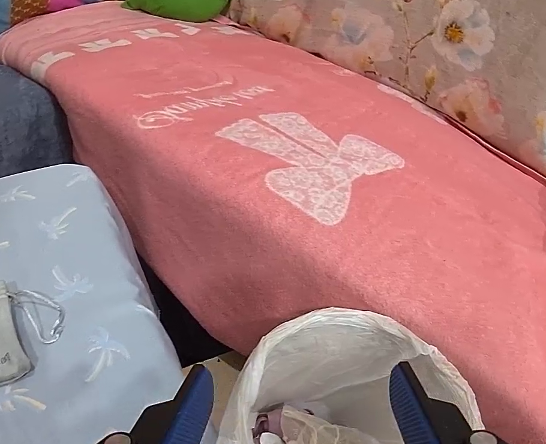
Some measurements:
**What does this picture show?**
A gripper is held over a bin lined with a white plastic bag, beside a long surface draped in a pink blanket with a white bow design and a pale blue cloth printed with palm trees.

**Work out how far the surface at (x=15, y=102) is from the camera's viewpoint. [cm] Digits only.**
57.3

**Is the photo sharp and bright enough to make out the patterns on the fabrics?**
Yes, the lighting is even and the fabric patterns are clear enough to see.

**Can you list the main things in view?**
A pink blanket, a pale blue printed cloth, a small grey drawstring pouch, a lined bin, a floral backdrop, a green object at the top and two gripper fingers.

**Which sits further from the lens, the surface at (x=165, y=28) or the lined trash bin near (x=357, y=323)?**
surface at (x=165, y=28)

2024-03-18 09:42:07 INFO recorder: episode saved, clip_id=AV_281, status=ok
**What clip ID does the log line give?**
The clip ID is AV_281.

